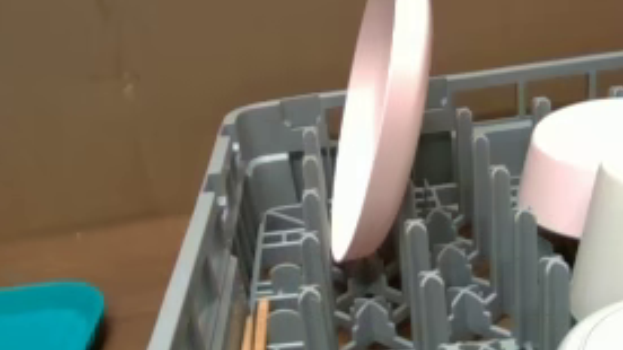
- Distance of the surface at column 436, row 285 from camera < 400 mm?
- yes
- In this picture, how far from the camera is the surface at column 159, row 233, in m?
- 0.612 m
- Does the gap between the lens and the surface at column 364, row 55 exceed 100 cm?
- no
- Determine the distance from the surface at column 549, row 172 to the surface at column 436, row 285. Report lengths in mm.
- 139 mm
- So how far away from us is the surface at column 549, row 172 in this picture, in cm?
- 41.4 cm
